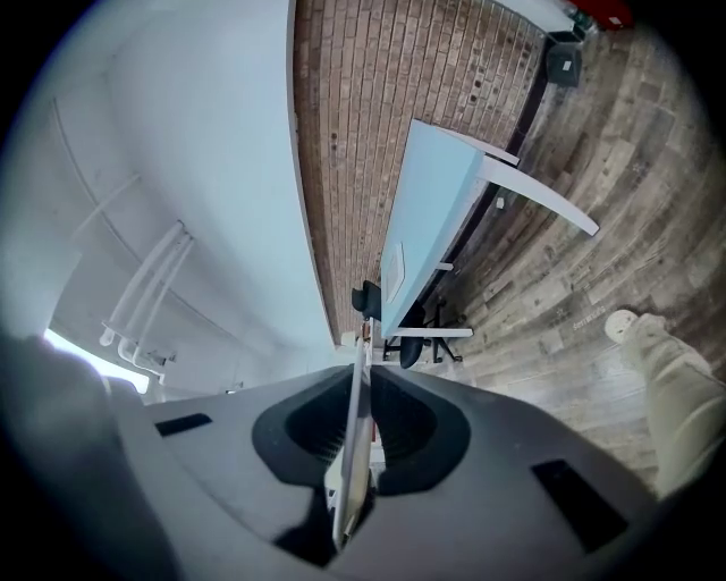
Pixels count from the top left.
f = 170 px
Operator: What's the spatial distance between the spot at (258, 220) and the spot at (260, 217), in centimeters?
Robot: approximately 4.7 cm
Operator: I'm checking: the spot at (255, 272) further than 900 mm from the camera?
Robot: yes
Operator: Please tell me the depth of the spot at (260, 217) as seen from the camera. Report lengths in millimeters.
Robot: approximately 1219 mm
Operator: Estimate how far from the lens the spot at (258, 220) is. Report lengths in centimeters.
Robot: approximately 124.3 cm
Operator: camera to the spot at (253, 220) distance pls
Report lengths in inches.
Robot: approximately 48.9 in
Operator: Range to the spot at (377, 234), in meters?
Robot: approximately 1.490 m
